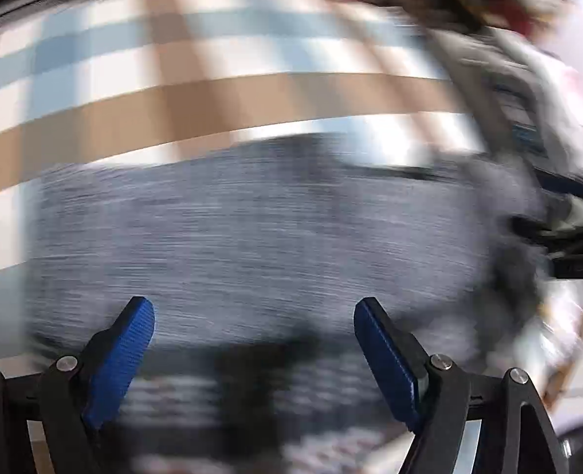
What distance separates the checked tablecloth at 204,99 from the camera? Somewhere near 203mm.
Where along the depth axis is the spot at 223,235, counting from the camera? It's about 176mm away.
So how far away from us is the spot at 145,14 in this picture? Maybe 213mm.
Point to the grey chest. There isn't a grey chest in this view.
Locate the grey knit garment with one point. 253,221
